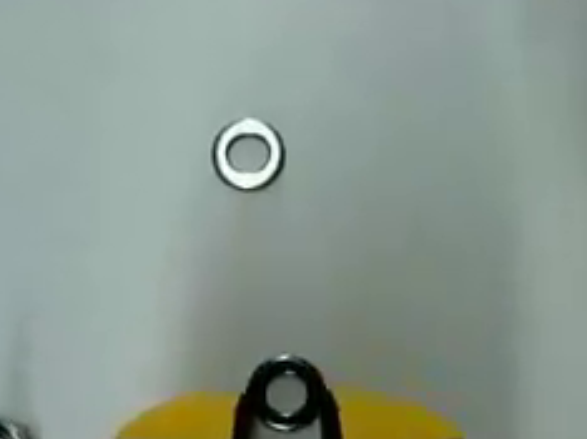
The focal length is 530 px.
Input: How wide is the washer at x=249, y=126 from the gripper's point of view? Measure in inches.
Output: 0.7 inches
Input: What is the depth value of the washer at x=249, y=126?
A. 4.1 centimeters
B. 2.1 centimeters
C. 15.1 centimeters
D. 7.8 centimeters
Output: C
